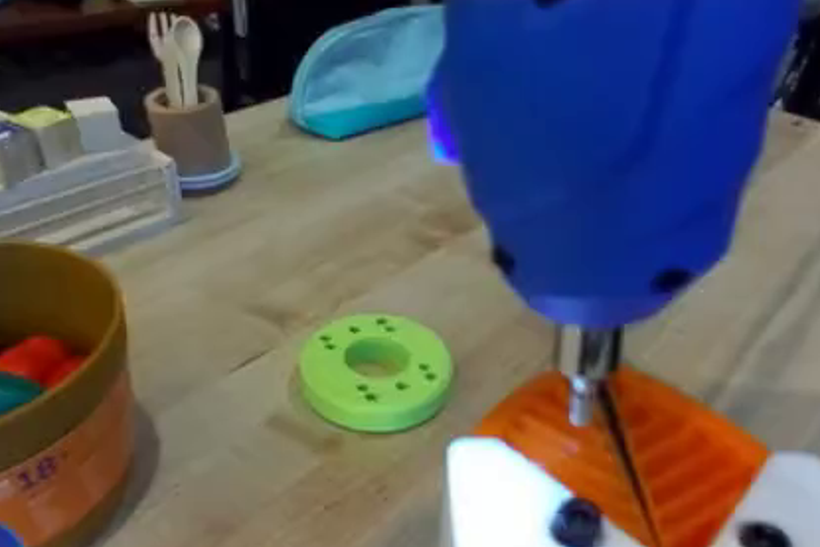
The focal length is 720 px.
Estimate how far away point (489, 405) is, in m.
0.42
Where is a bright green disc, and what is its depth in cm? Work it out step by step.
Location: (376, 366)
Opposite edges: (299, 373), (451, 373)
Apparent size = 451 - 299 = 152 px
Actual size ≈ 8.6 cm
Distance from the camera = focal length * actual size / apparent size = 720 * 8.6 / 152 = 40.7 cm
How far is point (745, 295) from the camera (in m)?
0.53
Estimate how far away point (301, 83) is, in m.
0.66
